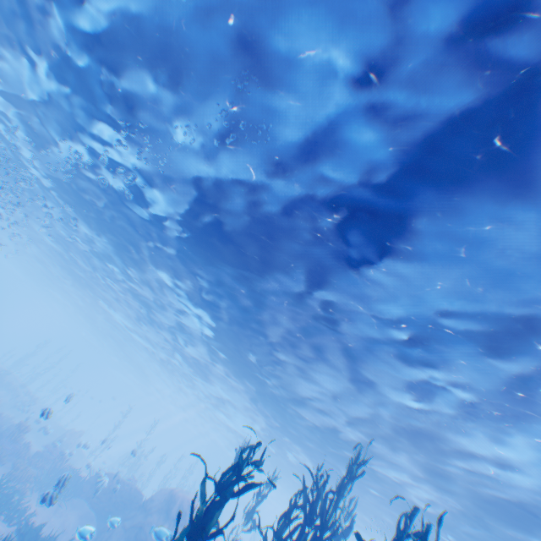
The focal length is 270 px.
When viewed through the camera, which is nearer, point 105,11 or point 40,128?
point 105,11

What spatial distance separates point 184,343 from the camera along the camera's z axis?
23.6m

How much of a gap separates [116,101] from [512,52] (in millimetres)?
11223

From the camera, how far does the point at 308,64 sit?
5.82 m

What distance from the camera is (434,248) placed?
6742mm

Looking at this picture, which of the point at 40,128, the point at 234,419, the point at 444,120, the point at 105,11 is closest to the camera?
the point at 444,120

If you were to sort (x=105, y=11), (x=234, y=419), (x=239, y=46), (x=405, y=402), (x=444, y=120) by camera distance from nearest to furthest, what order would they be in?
1. (x=444, y=120)
2. (x=239, y=46)
3. (x=105, y=11)
4. (x=405, y=402)
5. (x=234, y=419)

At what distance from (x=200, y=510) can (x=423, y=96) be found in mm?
8866

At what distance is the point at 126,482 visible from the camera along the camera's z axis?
19.1m

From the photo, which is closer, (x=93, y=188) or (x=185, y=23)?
(x=185, y=23)

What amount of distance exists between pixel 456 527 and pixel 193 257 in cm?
2175

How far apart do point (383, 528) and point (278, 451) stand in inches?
440

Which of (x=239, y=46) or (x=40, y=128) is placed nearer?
(x=239, y=46)

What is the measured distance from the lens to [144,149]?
10570 millimetres

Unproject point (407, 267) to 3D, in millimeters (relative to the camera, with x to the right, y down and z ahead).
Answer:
(3765, -82, 7461)

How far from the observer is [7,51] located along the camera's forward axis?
11609 millimetres

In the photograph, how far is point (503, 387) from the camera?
8125 mm

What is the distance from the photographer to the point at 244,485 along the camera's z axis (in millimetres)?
5742

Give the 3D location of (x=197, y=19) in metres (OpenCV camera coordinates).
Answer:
(-1.76, -6.05, 6.51)

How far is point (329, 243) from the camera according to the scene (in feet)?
27.6

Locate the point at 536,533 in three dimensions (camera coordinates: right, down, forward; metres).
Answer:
(11.63, 11.52, 11.84)

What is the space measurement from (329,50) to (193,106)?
4.41 metres

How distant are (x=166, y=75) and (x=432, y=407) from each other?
48.2 feet
